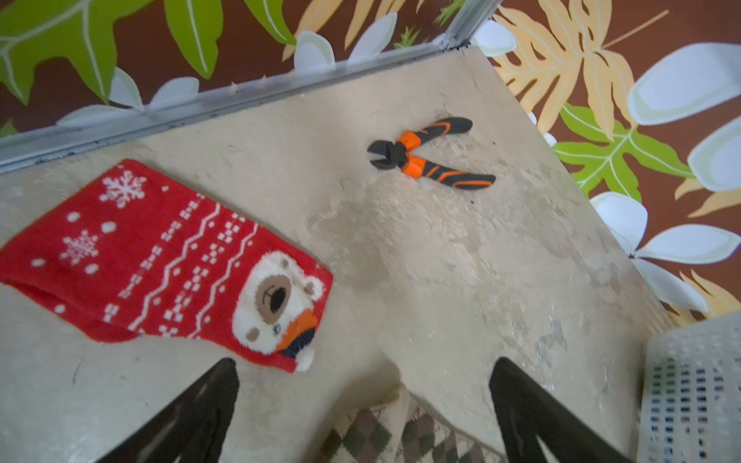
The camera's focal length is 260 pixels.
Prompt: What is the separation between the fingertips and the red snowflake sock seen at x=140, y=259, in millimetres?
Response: 137 mm.

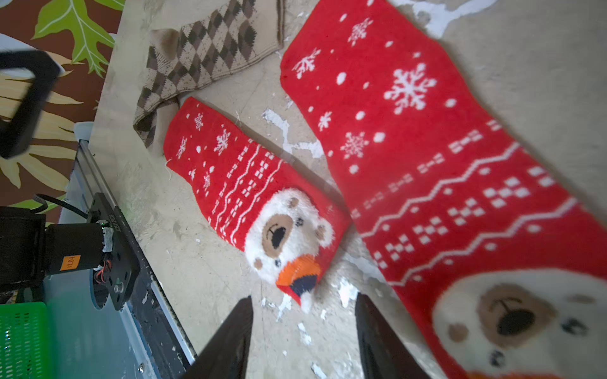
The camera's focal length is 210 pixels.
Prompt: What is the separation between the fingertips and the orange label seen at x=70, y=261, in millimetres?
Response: 357 mm.

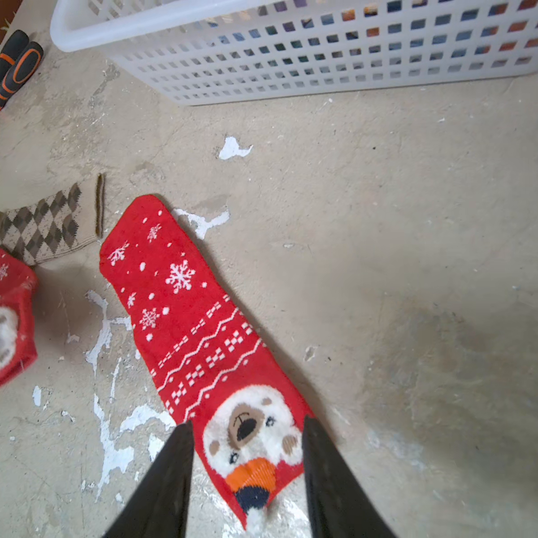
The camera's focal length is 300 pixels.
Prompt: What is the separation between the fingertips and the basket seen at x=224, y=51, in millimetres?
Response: 209 mm.

